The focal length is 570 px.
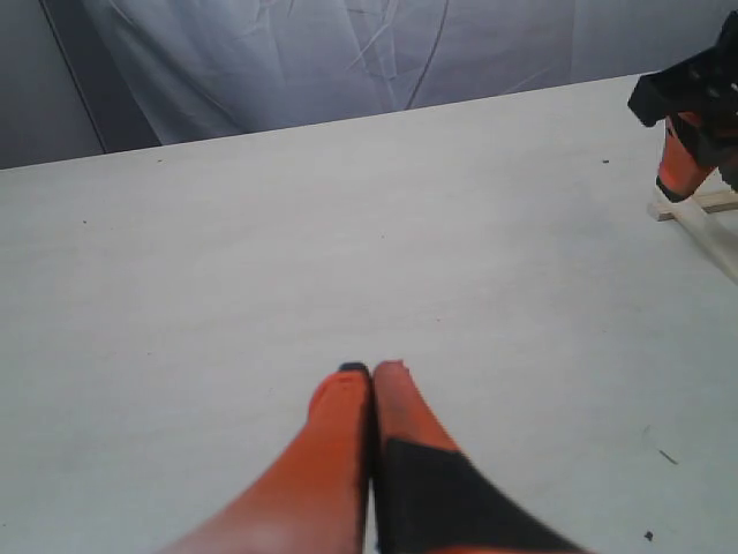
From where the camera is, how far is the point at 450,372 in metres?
0.341

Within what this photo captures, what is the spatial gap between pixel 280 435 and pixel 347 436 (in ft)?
0.817

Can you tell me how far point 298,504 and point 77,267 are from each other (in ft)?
1.575

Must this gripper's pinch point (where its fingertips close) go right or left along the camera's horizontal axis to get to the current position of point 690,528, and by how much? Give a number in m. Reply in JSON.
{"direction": "right", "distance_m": 0.140}

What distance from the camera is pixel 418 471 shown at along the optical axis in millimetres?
77

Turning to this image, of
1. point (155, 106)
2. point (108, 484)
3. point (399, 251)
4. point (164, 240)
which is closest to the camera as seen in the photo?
point (108, 484)

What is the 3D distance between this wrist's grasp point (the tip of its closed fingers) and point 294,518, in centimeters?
5.6

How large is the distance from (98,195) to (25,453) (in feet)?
1.067

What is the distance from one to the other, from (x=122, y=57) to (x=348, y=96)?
364 mm

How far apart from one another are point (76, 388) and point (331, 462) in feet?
1.142

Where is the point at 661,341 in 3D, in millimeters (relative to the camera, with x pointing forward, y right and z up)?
(341, 176, -53)

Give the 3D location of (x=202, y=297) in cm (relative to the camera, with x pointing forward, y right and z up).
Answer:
(43.2, -12.5, -3.5)

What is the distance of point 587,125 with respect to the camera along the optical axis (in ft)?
1.939

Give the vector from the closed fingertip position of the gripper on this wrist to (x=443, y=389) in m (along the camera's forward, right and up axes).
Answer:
(0.211, 0.043, -0.049)

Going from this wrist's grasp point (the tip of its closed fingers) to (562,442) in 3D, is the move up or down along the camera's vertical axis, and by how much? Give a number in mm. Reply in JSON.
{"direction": "down", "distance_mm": 66}

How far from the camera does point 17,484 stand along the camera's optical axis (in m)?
0.314

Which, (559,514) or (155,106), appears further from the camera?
(155,106)

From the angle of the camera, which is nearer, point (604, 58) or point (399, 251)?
point (399, 251)

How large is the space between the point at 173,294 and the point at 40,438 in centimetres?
13.3

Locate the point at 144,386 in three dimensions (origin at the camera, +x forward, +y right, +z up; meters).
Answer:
(0.363, -0.141, -0.085)

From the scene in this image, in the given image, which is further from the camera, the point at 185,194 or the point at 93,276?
the point at 185,194

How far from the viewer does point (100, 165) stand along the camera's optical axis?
25.75 inches

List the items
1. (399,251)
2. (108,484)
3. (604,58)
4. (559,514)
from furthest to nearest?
(604,58) > (399,251) > (108,484) > (559,514)

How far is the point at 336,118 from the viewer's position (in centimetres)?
84.5

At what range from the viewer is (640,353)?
335 mm

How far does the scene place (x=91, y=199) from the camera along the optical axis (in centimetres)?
58.8

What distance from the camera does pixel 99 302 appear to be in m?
0.440
